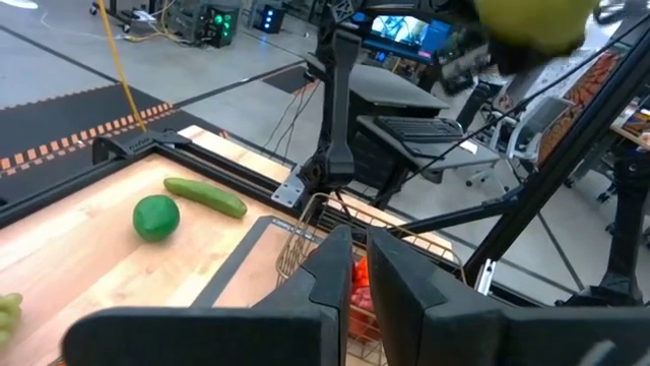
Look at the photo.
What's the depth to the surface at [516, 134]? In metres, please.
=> 3.17 m
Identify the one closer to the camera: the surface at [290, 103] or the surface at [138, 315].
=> The surface at [138, 315]
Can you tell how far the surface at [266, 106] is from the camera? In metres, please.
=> 3.38 m
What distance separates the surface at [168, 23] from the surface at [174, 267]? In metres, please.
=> 4.63 m
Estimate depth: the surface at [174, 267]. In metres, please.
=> 0.50 m
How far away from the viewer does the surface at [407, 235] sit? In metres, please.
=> 0.67 m
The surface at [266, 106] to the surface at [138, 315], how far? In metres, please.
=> 3.50 m
